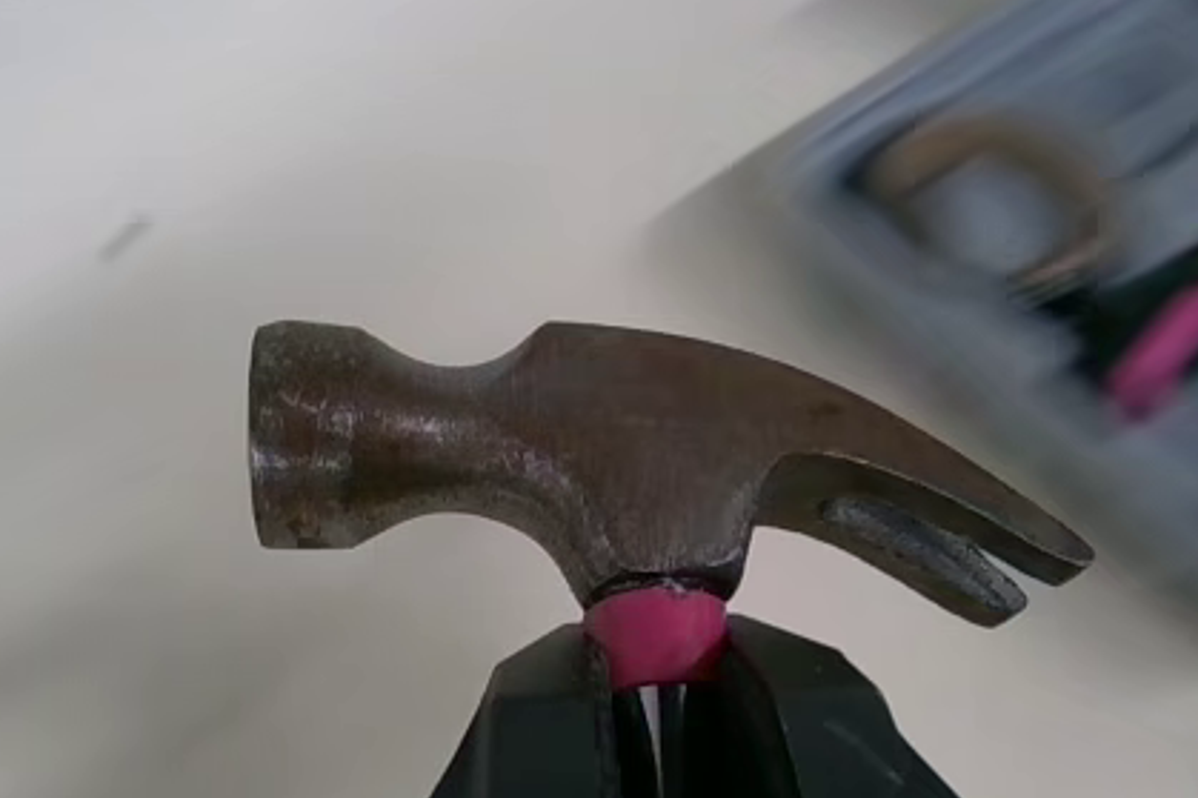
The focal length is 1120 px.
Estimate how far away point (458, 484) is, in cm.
9.6
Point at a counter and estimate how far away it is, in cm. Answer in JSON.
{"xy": [4, 716], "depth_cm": 16.4}
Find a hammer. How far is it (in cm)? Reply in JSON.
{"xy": [604, 464], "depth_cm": 9.6}
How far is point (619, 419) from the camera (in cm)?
9.8
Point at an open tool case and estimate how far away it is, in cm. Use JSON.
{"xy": [1193, 287], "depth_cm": 17.3}
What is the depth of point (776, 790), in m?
0.07
